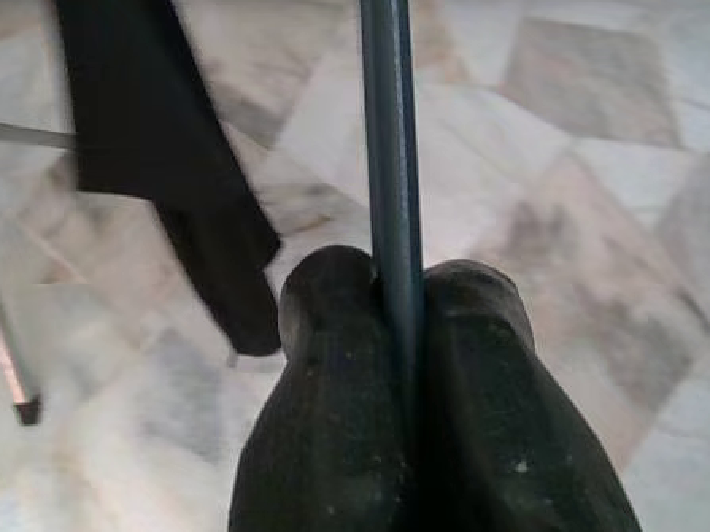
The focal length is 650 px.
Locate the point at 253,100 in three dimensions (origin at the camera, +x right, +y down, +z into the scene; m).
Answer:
(-0.171, -0.278, 1.077)

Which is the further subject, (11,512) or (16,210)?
(16,210)

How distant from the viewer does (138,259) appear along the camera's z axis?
93.5cm

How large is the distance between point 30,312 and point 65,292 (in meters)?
0.05

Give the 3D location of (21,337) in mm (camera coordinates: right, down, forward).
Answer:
(-463, 99, 884)

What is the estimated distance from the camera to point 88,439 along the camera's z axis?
2.671 ft

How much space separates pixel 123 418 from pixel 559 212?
0.67 meters

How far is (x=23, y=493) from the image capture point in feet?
2.58

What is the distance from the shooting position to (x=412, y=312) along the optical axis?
0.249ft

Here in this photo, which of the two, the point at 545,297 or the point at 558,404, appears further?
the point at 545,297

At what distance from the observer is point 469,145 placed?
3.306 feet

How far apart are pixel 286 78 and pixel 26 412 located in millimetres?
656

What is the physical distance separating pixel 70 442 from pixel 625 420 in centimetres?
69.5

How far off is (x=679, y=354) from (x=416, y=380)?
0.87 meters

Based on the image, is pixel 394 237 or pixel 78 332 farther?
pixel 78 332

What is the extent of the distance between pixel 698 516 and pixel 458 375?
81.7cm

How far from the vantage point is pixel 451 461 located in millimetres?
61

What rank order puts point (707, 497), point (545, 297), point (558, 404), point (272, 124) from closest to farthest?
point (558, 404)
point (707, 497)
point (545, 297)
point (272, 124)

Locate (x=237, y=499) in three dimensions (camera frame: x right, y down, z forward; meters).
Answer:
(-0.011, 0.023, 0.063)

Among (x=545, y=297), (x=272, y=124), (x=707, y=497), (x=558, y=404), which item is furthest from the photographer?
(x=272, y=124)

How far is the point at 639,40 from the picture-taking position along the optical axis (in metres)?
1.10

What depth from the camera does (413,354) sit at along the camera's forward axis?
73mm

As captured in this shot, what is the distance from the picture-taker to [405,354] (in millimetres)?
74
